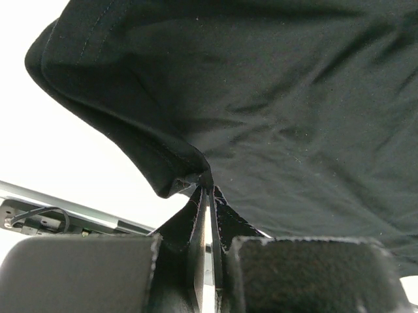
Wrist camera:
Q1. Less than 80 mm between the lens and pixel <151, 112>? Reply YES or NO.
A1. NO.

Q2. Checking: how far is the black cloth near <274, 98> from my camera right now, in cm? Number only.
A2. 20.3

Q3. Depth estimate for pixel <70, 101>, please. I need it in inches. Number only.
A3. 6.3

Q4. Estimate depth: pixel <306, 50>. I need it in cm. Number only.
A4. 17.3

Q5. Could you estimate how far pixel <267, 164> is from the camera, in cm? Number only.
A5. 27.1

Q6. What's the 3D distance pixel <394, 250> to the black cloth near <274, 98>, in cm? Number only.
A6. 35.7

